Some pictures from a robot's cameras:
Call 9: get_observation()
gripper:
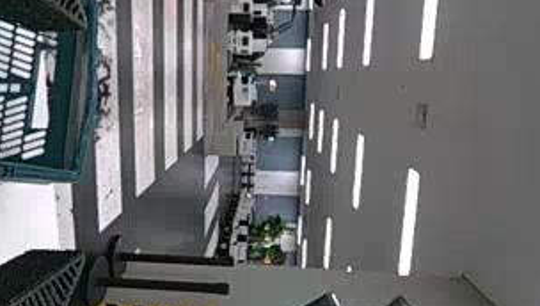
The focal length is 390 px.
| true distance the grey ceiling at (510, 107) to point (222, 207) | 8.30 m. |
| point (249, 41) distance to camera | 8.95 m. |
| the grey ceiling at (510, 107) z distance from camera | 2.72 m. |
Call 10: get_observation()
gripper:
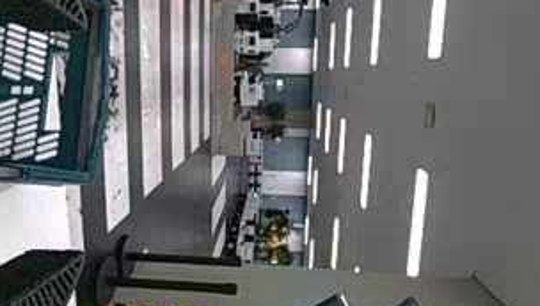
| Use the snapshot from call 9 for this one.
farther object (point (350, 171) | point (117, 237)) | Point (350, 171). |
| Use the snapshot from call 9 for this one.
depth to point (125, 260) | 2.81 m. |
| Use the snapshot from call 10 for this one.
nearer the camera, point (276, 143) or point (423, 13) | Point (423, 13). |
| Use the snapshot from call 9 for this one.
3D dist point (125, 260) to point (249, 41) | 7.05 m. |
